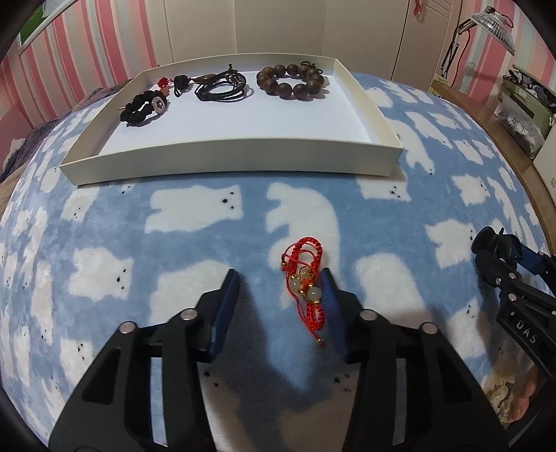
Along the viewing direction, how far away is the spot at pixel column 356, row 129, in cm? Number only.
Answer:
20.4
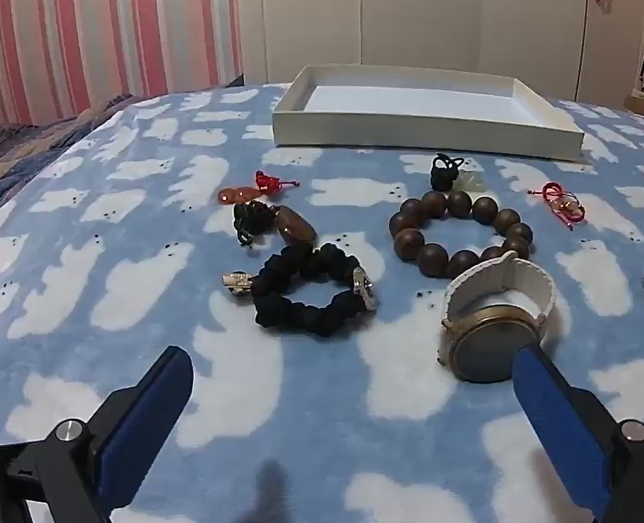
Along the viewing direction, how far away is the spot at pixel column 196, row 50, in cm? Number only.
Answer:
164.5
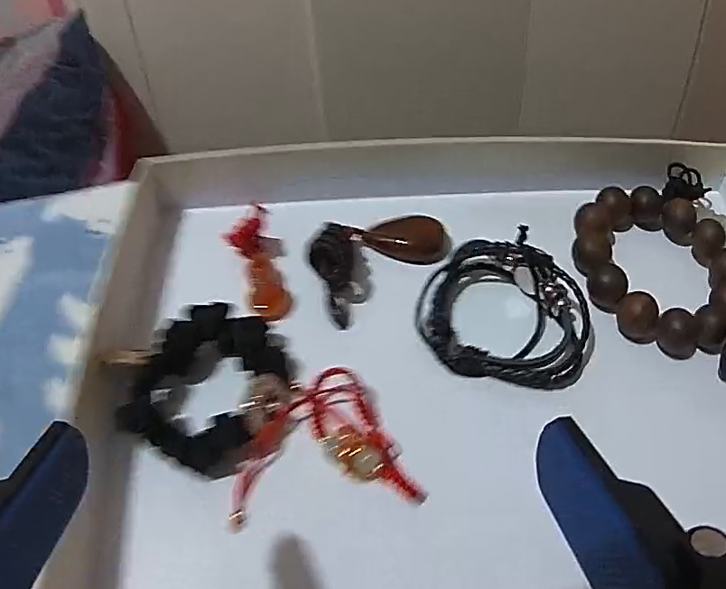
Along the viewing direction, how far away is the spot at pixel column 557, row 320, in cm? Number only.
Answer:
22.7
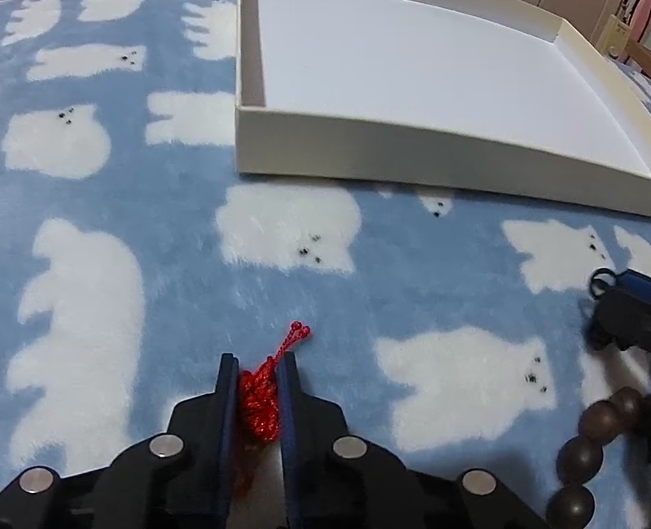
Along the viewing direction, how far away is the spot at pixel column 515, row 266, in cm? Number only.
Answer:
17.6
